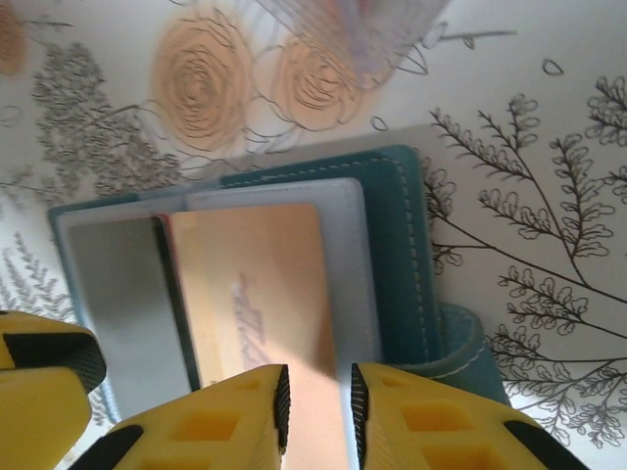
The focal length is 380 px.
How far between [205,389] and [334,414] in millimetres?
39

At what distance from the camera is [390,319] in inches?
3.64

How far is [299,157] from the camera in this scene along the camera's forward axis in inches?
4.22

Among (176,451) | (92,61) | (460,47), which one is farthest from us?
(92,61)

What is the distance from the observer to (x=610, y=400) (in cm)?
8.6

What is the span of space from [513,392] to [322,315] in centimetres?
5.2

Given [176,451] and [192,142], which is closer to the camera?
[176,451]

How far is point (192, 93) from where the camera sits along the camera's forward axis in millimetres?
119

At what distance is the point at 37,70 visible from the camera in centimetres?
15.0

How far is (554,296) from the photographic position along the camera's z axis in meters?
0.087

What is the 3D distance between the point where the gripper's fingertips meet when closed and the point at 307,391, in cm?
1.1

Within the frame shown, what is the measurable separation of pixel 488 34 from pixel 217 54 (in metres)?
0.074

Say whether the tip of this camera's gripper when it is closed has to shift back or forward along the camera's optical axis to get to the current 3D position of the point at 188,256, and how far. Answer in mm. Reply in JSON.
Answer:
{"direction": "forward", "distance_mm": 22}

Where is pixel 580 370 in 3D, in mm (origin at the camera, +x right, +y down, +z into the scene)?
(61, 32, 88)

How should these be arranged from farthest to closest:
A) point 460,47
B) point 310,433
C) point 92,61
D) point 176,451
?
1. point 92,61
2. point 310,433
3. point 460,47
4. point 176,451

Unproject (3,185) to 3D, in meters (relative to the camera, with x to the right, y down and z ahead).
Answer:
(-0.151, -0.024, 0.182)

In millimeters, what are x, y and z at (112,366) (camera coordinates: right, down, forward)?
(-84, 54, 156)

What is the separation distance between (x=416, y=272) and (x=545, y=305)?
1.21 inches

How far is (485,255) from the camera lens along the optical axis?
0.299ft

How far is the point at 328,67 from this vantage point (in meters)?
0.098

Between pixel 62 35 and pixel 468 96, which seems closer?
pixel 468 96

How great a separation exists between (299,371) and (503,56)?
0.293 feet

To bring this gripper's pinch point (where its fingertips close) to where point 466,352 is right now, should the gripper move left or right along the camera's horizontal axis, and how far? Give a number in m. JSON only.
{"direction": "right", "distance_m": 0.031}

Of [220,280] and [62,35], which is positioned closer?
[220,280]

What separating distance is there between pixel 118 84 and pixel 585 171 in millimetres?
142

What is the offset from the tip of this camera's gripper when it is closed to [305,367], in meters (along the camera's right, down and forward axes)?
(-0.004, -0.001, 0.007)

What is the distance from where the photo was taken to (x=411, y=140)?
0.093 metres
